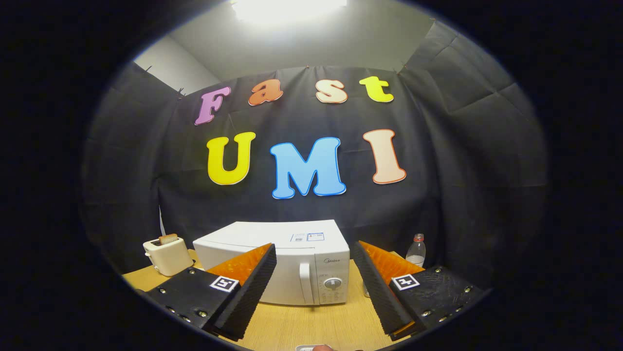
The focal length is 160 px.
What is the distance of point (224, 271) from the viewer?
85mm

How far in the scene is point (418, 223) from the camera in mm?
627

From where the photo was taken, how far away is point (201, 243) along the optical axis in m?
0.30

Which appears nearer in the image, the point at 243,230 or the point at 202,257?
the point at 202,257

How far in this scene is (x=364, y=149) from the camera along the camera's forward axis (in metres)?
0.73

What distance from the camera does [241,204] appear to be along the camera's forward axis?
29.18 inches

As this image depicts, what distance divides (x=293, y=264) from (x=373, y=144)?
0.67 meters

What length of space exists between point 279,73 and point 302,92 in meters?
0.31

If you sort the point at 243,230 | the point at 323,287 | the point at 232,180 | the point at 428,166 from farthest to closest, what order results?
the point at 232,180, the point at 428,166, the point at 243,230, the point at 323,287

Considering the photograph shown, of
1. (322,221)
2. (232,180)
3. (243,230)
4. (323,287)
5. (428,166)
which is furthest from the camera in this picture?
(232,180)

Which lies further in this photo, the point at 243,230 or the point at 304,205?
the point at 304,205

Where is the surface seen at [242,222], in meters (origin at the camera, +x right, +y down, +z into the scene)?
(-0.286, 0.183, 0.562)

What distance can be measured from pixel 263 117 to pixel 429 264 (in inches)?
51.17

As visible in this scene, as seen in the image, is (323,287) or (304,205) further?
(304,205)

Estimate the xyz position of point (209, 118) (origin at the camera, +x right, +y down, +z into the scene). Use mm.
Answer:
(-698, -479, 796)

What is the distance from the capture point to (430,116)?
2.028 feet

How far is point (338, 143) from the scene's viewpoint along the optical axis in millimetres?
747

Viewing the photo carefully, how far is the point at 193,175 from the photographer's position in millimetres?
742

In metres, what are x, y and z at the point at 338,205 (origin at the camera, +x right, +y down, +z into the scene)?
(0.105, 0.126, 0.714)

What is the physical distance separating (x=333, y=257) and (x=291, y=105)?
2.812ft

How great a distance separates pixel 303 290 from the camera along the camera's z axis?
0.909 feet

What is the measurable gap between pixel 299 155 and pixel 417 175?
0.59 m

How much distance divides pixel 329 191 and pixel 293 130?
39.7 cm
